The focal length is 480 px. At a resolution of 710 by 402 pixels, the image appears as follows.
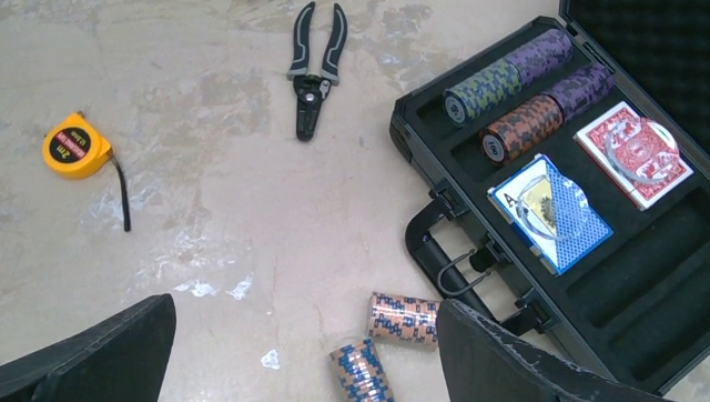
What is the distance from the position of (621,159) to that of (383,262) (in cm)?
23.4

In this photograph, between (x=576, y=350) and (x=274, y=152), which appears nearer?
(x=576, y=350)

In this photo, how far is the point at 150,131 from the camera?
1.608 ft

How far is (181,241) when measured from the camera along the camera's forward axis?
0.45 m

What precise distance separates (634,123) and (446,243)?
8.04 inches

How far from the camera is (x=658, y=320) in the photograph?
42.2cm

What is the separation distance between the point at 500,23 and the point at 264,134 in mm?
306

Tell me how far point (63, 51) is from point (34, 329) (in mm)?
303

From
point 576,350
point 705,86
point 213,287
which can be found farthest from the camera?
point 705,86

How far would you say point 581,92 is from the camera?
462 mm

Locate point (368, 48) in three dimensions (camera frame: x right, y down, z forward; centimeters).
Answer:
(1.4, -17.0, 54.8)

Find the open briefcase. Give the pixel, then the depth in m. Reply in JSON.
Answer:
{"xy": [679, 291], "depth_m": 0.434}

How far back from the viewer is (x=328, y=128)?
0.51 m

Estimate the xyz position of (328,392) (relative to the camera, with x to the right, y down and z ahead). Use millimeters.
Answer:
(-23, 168, 411)

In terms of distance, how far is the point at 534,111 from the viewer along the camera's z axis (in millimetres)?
449

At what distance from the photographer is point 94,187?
0.46 meters

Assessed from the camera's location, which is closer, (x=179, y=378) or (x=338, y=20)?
(x=179, y=378)

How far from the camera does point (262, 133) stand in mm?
499
